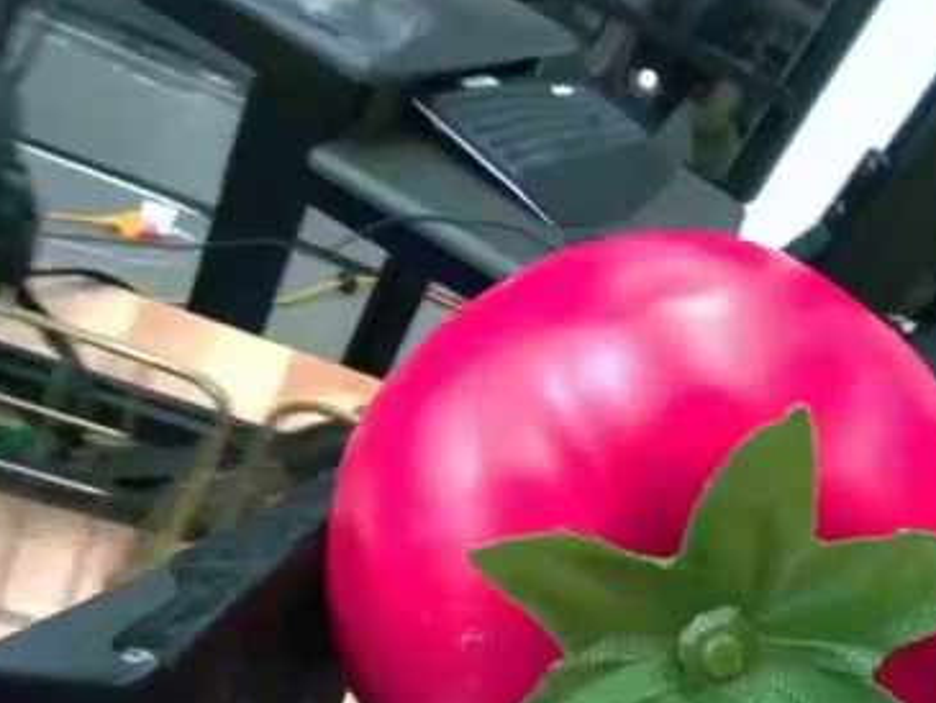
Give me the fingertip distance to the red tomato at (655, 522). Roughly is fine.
around 4 cm
